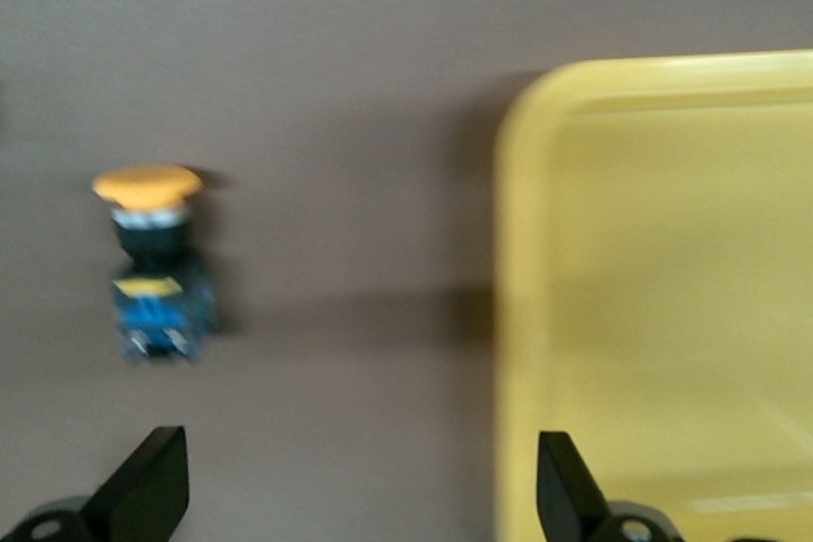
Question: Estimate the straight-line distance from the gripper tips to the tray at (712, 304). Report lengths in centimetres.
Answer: approx. 19.7 cm

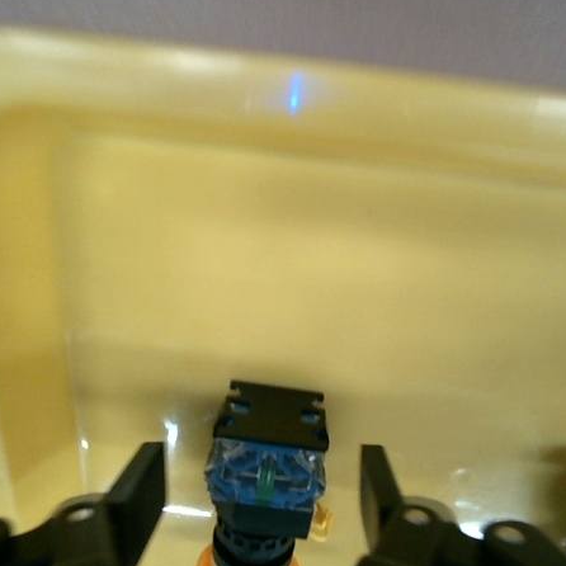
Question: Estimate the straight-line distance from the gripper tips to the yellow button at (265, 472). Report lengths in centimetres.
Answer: approx. 1.8 cm

